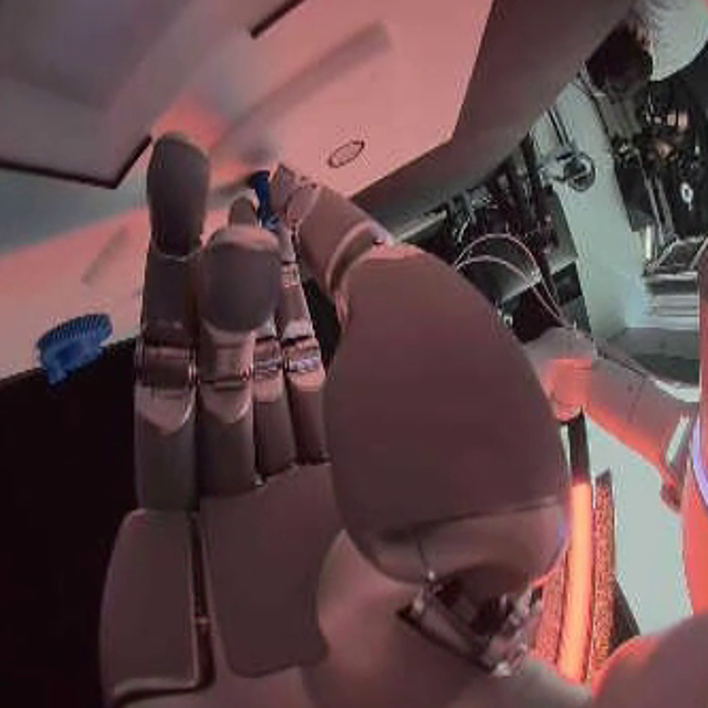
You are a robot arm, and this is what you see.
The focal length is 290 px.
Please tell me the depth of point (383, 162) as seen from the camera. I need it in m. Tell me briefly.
About 0.192 m from the camera.

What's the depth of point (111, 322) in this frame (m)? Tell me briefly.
Somewhere near 0.181 m.

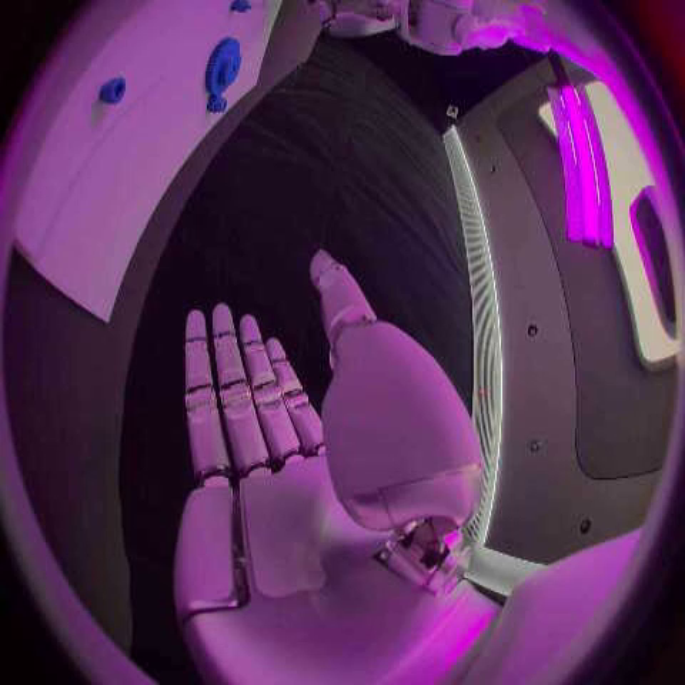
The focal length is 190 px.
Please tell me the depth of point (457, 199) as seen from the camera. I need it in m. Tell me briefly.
About 1.583 m from the camera.

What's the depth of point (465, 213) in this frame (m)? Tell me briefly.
Somewhere near 1.503 m.

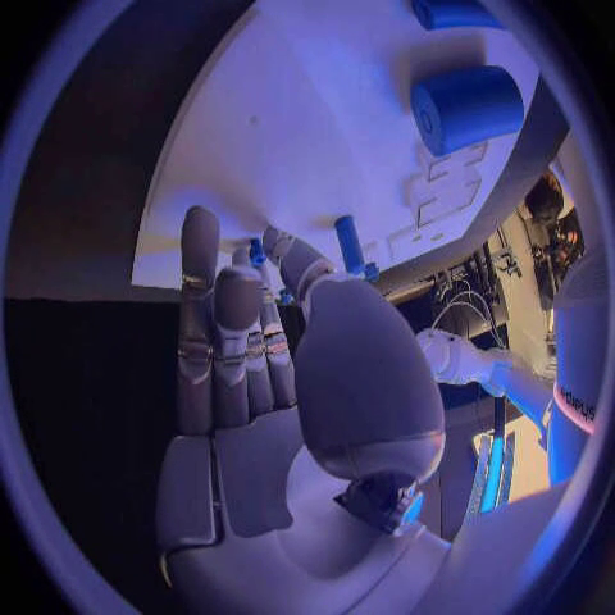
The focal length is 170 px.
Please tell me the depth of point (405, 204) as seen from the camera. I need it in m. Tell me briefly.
About 0.140 m from the camera.

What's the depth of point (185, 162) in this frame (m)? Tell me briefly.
Somewhere near 0.060 m.

